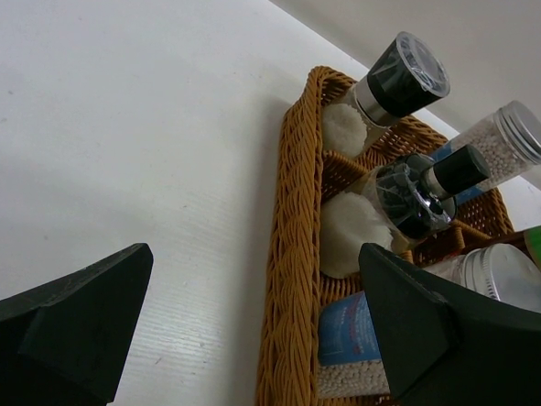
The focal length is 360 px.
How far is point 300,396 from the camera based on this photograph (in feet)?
0.600

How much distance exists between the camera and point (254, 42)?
0.428m

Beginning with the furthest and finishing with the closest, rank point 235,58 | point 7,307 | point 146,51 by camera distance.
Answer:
point 235,58 → point 146,51 → point 7,307

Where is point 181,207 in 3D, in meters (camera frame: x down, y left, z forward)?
(0.004, 0.067, 0.268)

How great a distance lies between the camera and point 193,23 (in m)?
0.384

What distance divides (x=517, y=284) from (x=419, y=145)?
1.015ft

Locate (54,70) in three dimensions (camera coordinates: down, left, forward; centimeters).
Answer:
(-10.0, 16.3, 26.7)

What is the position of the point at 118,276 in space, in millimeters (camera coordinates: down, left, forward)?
(25, 51, 118)

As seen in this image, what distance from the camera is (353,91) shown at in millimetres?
317

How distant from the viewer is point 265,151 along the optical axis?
0.347 m

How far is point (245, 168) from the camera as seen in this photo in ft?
1.061

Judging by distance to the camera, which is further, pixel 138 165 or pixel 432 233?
pixel 138 165

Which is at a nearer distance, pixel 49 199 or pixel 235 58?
pixel 49 199

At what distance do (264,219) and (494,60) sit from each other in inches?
19.78

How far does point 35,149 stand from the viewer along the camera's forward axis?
23.1 cm

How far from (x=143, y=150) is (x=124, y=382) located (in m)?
0.163

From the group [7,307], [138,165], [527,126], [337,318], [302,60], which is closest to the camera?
[7,307]

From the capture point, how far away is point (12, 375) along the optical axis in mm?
69

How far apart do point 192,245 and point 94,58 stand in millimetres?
177

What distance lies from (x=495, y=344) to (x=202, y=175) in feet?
0.836

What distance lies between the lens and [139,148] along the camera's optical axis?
27.3cm

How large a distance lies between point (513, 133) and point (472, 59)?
34.7 cm

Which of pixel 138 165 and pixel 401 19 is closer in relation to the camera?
pixel 138 165
